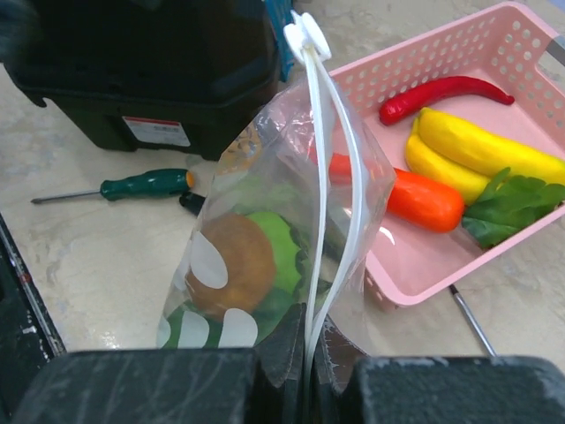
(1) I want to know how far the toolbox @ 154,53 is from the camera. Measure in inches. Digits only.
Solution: 10.9
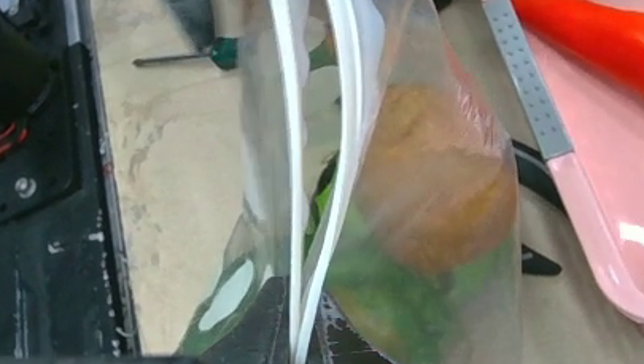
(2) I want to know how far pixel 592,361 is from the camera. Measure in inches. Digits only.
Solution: 11.7
